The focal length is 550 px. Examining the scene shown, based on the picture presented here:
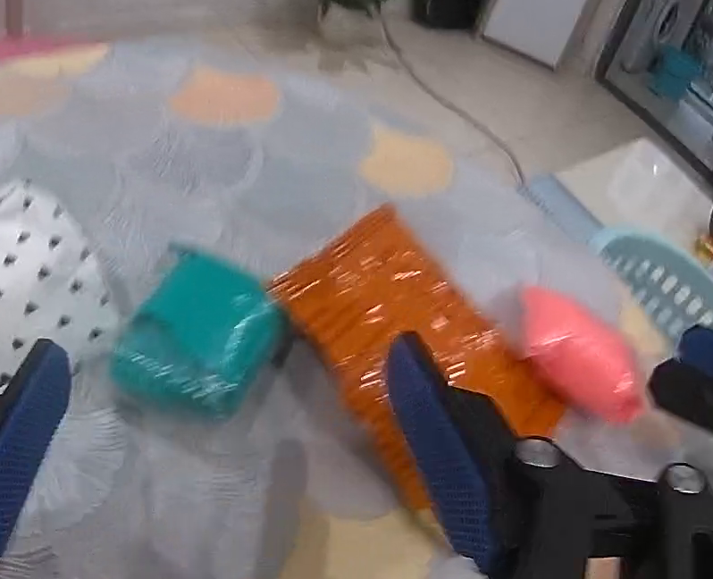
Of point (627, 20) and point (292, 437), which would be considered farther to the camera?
point (627, 20)

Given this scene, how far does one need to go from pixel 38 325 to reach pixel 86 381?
2.2cm

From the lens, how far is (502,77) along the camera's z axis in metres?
2.319

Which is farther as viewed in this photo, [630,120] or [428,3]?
[630,120]

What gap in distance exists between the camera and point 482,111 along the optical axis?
202.1 centimetres

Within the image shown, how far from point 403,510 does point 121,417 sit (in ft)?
0.295

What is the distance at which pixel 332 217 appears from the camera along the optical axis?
0.746 feet

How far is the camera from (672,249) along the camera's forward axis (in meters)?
0.493

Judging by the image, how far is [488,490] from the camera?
7.9 centimetres

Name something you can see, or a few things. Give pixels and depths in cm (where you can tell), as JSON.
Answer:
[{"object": "orange foil packet", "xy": [392, 321]}, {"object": "teal packet", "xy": [200, 343], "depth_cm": 14.4}, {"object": "pink packet", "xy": [580, 356], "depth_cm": 18.1}]

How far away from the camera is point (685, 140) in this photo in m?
2.806

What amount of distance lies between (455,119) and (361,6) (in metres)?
0.527

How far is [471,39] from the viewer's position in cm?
251.0

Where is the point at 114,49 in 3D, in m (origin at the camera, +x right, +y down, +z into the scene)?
(-0.123, -0.125, 0.246)

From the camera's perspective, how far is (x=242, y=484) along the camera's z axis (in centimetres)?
14.9

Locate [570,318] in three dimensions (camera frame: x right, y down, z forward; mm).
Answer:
(78, 12, 189)

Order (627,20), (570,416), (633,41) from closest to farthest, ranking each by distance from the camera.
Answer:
(570,416) < (627,20) < (633,41)

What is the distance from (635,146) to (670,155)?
166.9 cm
